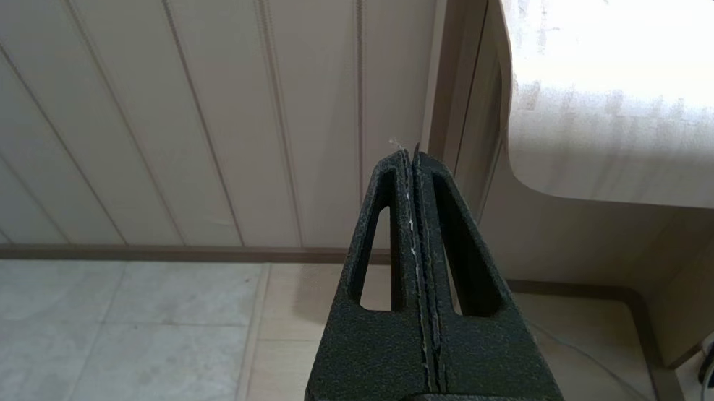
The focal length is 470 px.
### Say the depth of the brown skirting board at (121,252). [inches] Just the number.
38.7

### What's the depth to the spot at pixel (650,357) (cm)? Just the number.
87.3

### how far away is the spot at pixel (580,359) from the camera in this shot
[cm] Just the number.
87.5

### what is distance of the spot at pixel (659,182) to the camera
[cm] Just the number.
23.1

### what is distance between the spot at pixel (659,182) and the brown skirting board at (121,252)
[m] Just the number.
0.992

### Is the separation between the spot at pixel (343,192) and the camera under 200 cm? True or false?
True.

